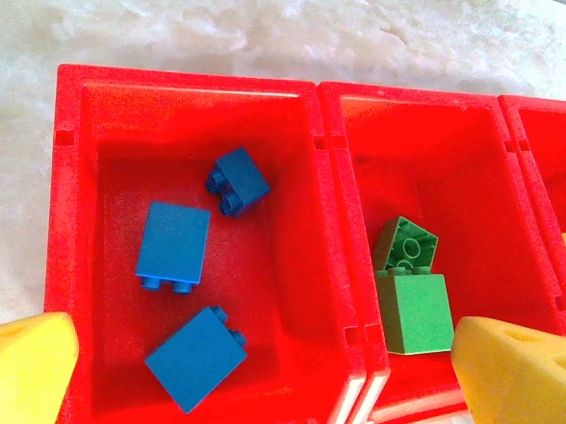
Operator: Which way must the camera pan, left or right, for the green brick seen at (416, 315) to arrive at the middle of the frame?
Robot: right
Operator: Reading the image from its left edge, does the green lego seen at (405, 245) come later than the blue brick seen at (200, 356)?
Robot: yes
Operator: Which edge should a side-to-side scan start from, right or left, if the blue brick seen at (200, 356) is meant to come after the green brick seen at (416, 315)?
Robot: right
